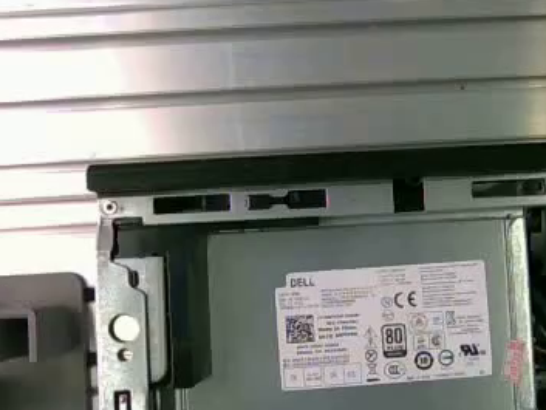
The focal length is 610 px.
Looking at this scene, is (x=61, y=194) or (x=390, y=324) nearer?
(x=390, y=324)

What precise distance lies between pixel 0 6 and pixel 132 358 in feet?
0.967

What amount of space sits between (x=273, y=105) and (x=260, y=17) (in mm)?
57

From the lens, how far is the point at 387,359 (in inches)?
8.50

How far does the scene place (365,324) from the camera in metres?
0.218

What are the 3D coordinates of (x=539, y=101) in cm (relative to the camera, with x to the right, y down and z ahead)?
(16.9, -6.6, 37.6)

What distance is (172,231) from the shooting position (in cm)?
21.9

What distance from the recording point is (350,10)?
1.288 feet

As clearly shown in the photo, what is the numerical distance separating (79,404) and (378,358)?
0.767 ft

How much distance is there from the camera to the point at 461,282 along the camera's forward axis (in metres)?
0.216

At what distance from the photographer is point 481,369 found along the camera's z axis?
0.212 meters

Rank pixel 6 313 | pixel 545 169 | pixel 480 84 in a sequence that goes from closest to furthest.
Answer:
pixel 545 169 < pixel 6 313 < pixel 480 84

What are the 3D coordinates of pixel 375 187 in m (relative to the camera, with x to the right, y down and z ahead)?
(0.036, -0.006, 0.213)

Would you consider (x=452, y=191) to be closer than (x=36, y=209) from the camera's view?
Yes

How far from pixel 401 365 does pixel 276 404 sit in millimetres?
47

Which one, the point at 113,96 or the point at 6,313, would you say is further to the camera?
the point at 113,96

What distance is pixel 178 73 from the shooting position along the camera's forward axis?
39.8 centimetres

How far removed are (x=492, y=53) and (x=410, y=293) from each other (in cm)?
22.7

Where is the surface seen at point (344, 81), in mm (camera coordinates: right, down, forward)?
(46, -78, 389)

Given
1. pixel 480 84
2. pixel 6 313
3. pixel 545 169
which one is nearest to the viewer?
pixel 545 169

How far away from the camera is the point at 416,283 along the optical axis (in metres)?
0.217

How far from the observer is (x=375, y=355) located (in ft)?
0.711

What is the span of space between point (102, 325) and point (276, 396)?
0.213 ft
